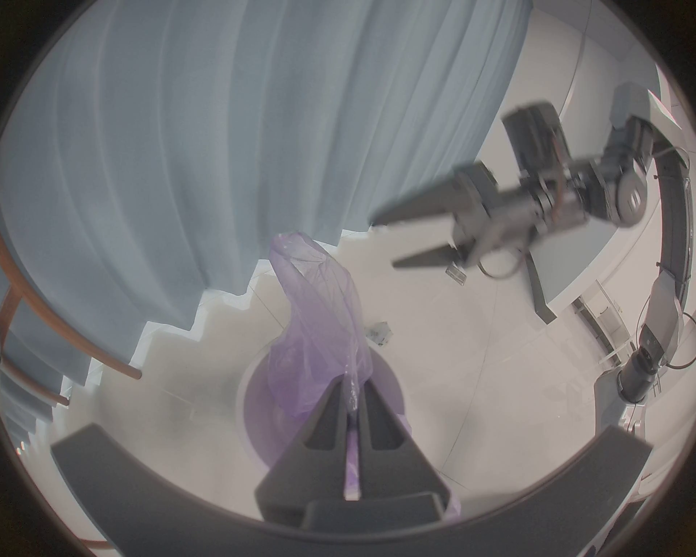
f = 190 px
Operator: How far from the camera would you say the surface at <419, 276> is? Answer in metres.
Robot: approx. 0.817 metres
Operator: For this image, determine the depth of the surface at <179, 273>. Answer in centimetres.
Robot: approx. 33.3 centimetres
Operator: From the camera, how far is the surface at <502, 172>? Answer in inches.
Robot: approx. 54.5 inches
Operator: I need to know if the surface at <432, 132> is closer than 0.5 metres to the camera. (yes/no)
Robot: no
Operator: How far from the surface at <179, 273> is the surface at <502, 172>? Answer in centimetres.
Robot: approx. 243.0 centimetres
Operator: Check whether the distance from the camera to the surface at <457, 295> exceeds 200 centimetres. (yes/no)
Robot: no
